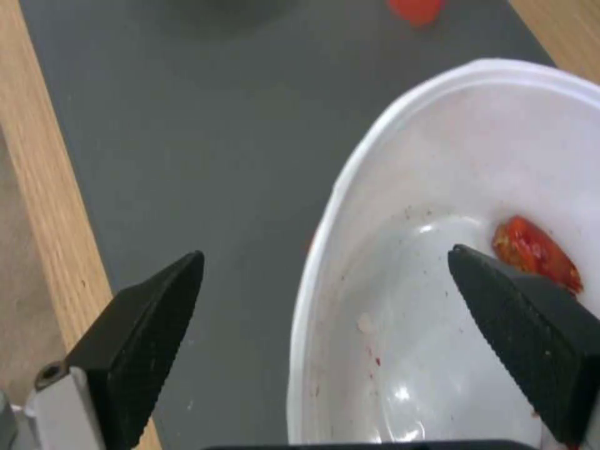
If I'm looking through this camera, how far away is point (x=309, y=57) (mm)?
Approx. 255 mm.
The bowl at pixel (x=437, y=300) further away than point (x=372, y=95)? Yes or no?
No.
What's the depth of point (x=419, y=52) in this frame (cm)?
Approx. 27.0 cm.
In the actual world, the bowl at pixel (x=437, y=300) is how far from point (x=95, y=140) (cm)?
Approx. 25.9 cm.
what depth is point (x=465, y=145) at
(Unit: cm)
Approx. 18.1 cm.
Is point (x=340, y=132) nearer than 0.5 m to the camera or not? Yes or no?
Yes.
